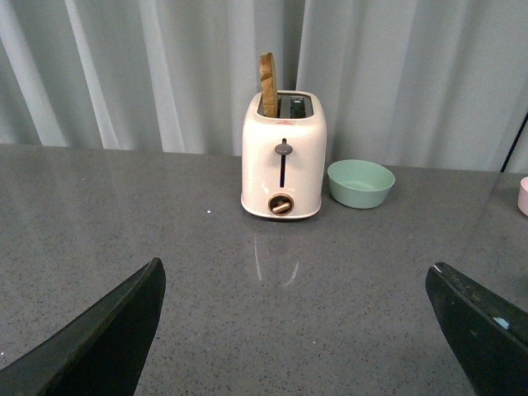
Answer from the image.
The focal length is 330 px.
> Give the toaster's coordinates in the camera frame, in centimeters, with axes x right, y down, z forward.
(2.9, -7.7, 44.9)
